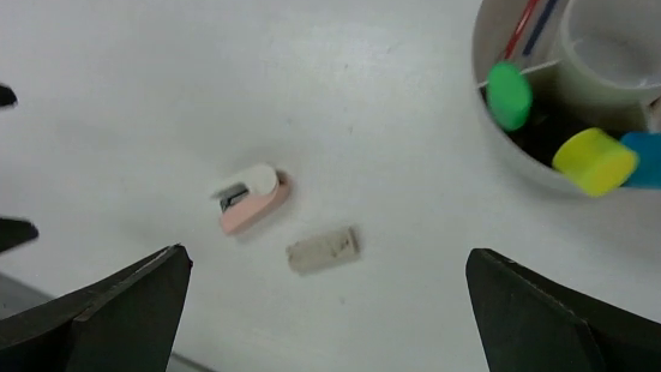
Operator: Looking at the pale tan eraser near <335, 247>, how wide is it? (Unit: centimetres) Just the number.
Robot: 2.5
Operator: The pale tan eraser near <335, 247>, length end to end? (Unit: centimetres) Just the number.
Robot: 5.6
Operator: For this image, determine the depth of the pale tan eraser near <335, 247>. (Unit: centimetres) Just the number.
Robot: 35.6
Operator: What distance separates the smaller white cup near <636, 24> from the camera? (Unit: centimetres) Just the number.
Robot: 24.4
